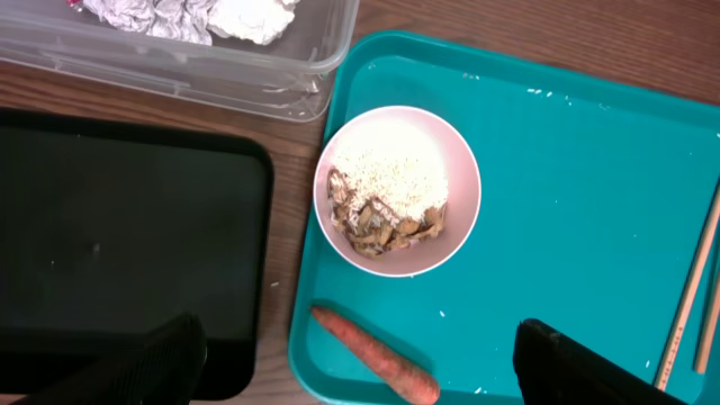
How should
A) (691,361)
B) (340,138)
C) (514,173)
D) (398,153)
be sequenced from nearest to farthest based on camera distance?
(340,138)
(398,153)
(514,173)
(691,361)

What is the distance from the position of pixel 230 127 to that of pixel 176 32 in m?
0.07

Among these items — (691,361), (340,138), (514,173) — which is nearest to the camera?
(340,138)

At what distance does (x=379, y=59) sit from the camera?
0.30 metres

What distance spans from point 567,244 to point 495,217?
0.242 feet

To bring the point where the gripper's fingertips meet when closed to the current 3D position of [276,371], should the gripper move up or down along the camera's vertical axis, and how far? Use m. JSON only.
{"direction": "down", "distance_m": 0.105}

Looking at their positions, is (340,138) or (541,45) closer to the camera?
(340,138)

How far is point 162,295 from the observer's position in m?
0.28

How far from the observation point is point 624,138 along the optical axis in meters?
0.33

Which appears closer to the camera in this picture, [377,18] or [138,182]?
[138,182]

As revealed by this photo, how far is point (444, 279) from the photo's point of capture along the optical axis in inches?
12.30

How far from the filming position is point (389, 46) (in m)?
0.29

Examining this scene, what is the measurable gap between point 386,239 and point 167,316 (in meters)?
0.18

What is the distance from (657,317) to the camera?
34.1 cm

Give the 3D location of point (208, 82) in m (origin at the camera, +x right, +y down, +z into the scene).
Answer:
(-0.117, -0.093, 0.278)

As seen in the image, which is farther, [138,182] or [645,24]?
[645,24]

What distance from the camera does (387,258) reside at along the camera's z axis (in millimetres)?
279

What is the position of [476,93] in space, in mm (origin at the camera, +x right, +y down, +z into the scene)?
(98, -94, 311)

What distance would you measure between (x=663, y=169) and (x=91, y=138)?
487 millimetres

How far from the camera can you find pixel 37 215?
26.8 cm

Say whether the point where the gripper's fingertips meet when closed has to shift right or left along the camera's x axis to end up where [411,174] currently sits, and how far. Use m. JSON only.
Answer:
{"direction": "right", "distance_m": 0.040}

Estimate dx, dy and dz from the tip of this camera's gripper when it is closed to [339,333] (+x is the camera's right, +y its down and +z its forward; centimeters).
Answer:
(-1.7, 6.9, 19.3)

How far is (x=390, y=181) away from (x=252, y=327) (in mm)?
160

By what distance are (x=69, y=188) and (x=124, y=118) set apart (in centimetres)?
6.6

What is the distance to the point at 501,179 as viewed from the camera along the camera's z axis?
12.43 inches

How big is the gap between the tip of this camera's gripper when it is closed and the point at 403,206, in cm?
19.1

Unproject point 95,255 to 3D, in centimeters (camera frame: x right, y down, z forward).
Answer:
(-20.2, 4.0, 27.5)
